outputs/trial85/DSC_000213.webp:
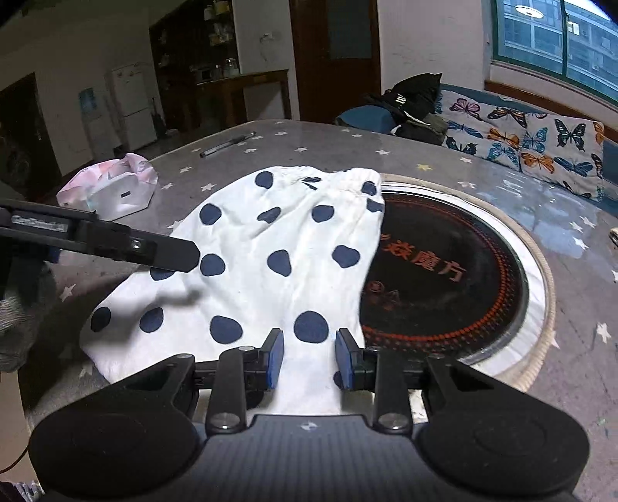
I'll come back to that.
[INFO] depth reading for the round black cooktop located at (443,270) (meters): 0.223
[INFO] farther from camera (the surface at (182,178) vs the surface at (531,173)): surface at (531,173)
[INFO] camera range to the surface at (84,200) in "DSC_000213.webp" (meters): 0.353
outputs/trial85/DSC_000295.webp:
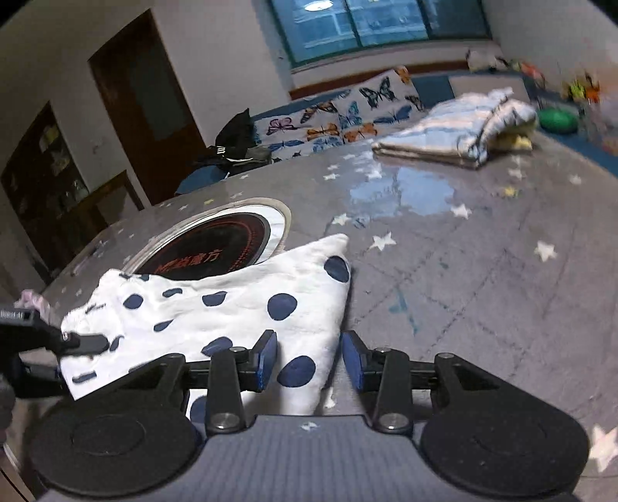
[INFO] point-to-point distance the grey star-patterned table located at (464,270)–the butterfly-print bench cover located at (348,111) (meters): 1.792
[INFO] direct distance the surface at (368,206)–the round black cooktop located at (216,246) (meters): 0.197
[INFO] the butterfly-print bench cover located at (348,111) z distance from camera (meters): 1.664
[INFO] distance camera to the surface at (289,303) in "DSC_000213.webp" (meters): 0.162
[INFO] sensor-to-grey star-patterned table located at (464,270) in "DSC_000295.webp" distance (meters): 0.191
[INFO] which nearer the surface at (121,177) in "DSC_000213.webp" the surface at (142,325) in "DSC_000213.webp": surface at (142,325) in "DSC_000213.webp"
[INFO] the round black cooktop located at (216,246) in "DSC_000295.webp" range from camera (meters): 0.361
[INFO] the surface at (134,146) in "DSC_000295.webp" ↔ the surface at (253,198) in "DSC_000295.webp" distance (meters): 2.653
